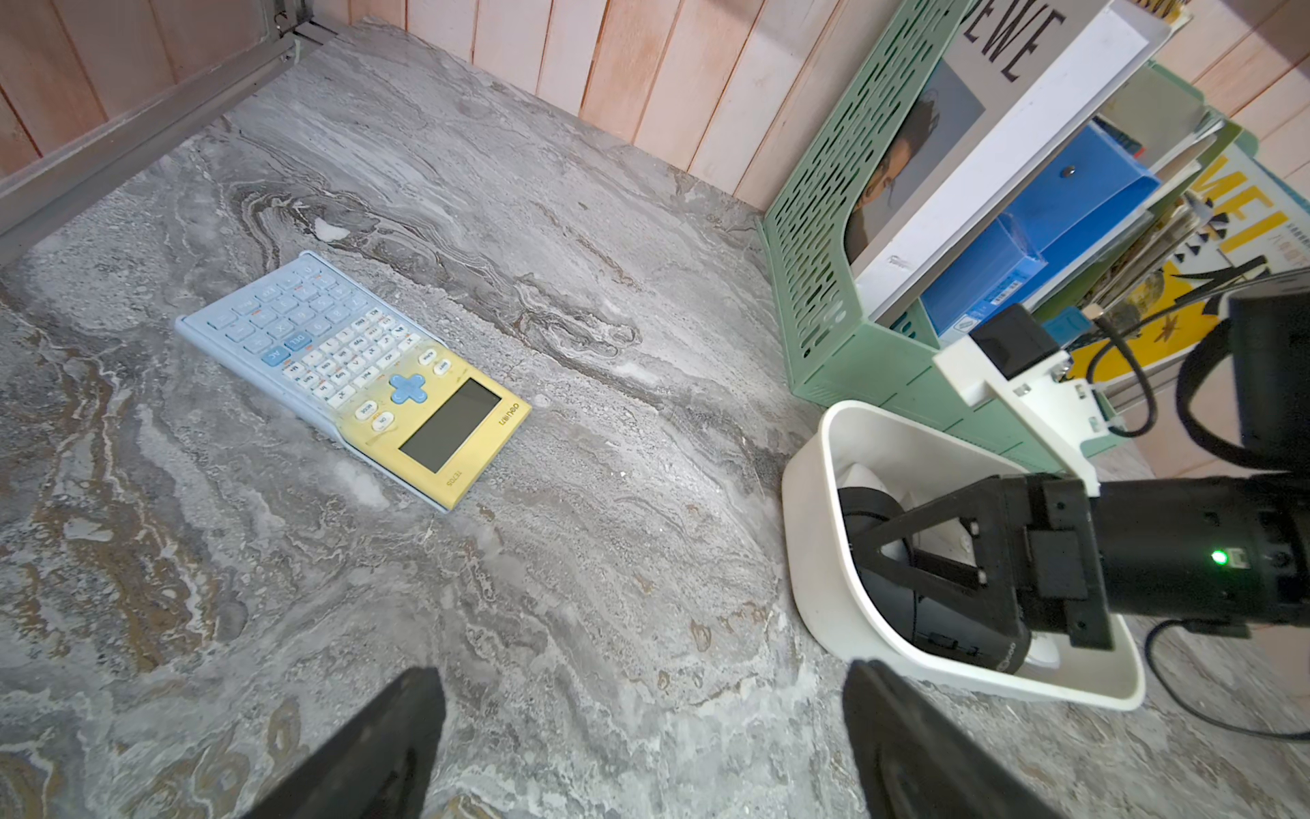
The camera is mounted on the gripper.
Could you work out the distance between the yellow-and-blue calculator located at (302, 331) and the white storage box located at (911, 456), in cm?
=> 41.3 centimetres
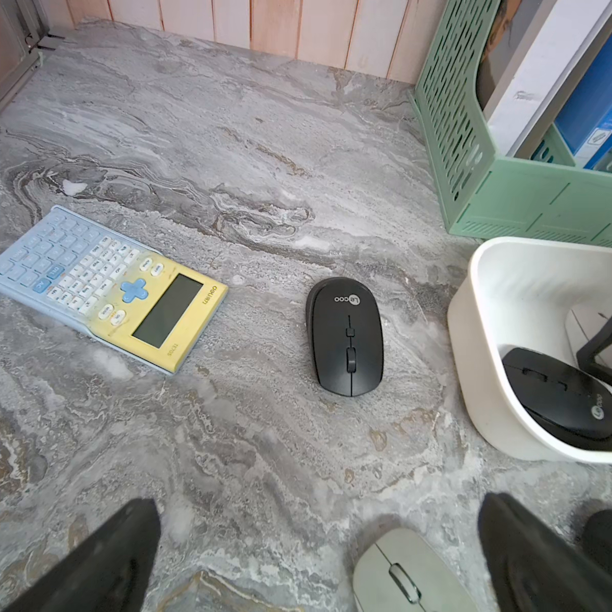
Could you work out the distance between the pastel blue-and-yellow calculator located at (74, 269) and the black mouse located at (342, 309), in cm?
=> 20.5 centimetres
